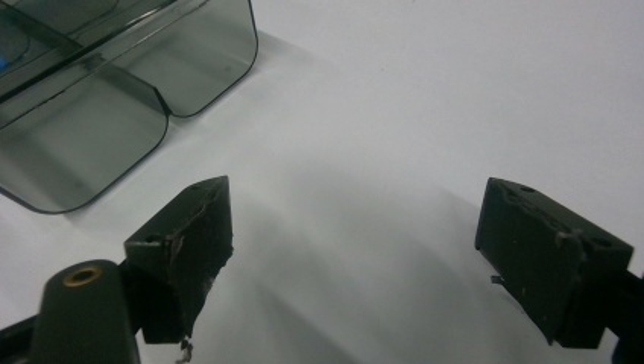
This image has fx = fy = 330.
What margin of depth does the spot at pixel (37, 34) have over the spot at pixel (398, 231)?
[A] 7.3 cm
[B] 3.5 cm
[A] 7.3 cm
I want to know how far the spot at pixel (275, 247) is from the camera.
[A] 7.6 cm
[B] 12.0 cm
[B] 12.0 cm
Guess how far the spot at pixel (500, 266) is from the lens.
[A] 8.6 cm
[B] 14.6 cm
[A] 8.6 cm
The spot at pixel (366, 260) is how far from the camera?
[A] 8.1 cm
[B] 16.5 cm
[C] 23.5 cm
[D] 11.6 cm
[D] 11.6 cm
